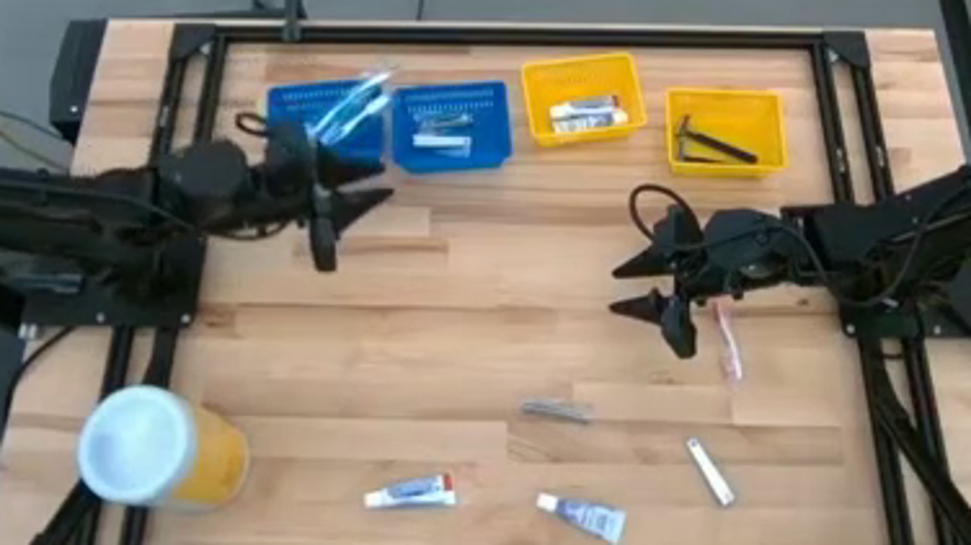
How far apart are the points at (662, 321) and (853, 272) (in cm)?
19.5
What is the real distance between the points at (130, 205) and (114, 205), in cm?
1.4
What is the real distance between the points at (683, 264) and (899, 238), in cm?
20.6
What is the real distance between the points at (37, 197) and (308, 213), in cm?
25.0
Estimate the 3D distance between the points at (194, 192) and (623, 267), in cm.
48.8
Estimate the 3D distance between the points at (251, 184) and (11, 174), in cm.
21.5
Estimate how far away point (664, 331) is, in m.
0.849
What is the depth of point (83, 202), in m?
0.785
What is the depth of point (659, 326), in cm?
85.4
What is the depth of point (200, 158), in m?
0.757
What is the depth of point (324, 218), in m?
0.817
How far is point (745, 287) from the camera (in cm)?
87.5
